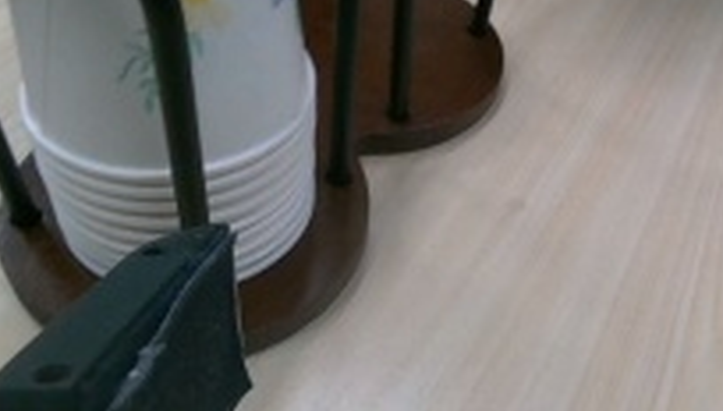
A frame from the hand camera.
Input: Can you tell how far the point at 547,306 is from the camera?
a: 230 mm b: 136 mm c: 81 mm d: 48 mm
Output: a
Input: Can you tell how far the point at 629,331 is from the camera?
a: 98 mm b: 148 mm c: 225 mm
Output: c
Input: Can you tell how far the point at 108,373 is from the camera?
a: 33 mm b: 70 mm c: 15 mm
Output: b
